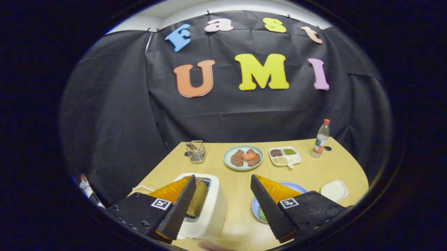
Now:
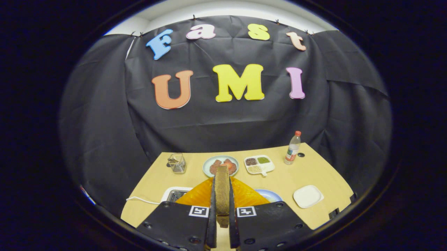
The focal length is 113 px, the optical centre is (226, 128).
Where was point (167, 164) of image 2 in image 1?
[185, 153]
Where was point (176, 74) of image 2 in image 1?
[198, 64]
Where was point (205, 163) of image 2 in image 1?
[227, 153]
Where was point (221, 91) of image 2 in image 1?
[244, 79]
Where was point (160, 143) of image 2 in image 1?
[180, 132]
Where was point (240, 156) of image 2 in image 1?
[265, 147]
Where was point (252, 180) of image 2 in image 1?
[277, 172]
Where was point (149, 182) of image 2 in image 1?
[161, 171]
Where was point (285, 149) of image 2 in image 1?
[312, 141]
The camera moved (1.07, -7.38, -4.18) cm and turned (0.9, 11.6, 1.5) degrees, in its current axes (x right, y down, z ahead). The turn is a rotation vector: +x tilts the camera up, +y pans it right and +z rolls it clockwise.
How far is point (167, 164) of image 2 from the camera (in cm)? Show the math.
In image 1: (185, 153)
Lens distortion: too large to triangulate
Estimated depth ≈ 63.4 cm
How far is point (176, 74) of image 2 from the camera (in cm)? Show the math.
In image 1: (198, 64)
Lens distortion: too large to triangulate
Estimated depth ≈ 66.8 cm
